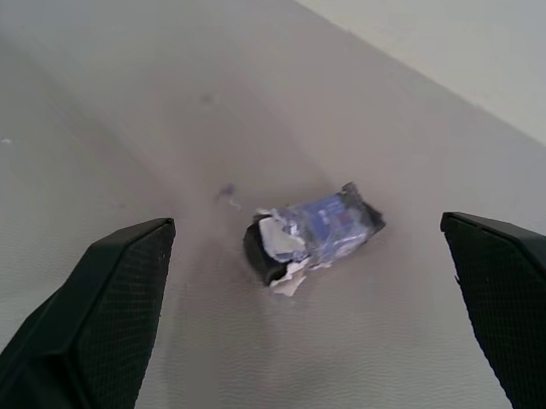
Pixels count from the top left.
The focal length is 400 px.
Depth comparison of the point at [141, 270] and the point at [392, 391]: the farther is the point at [392, 391].
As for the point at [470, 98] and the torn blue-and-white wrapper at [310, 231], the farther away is the point at [470, 98].
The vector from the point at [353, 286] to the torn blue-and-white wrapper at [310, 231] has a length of 1 inch.
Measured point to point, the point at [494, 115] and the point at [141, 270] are 6 inches apart.
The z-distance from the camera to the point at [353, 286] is 5 inches.
